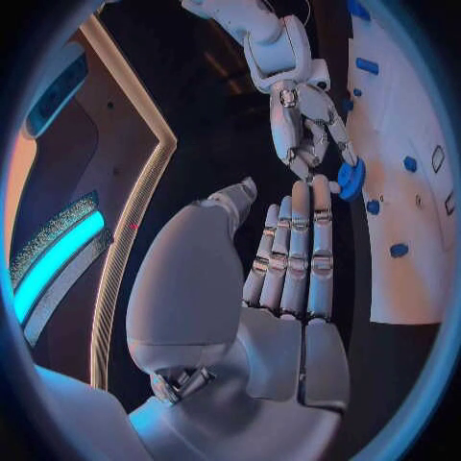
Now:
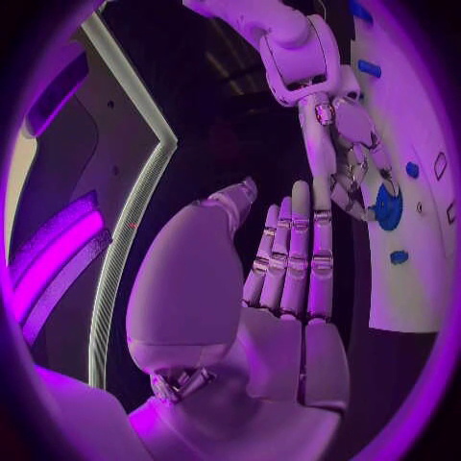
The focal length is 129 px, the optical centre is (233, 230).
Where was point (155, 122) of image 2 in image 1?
[154, 122]
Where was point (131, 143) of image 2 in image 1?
[130, 144]
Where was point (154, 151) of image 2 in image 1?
[153, 151]
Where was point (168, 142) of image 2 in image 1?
[168, 142]
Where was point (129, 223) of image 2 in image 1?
[129, 223]
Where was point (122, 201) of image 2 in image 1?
[122, 201]
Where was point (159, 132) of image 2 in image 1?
[159, 132]
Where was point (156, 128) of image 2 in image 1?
[155, 128]
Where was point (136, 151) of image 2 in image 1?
[136, 151]
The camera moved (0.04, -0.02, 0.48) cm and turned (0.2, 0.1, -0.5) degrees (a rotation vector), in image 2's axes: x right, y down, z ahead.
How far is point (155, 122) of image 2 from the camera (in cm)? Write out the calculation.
In image 1: (154, 122)
Lens distortion: too large to triangulate
Estimated depth ≈ 136.1 cm
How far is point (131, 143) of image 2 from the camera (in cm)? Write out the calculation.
In image 1: (130, 144)
Lens distortion: too large to triangulate
Estimated depth ≈ 115.2 cm
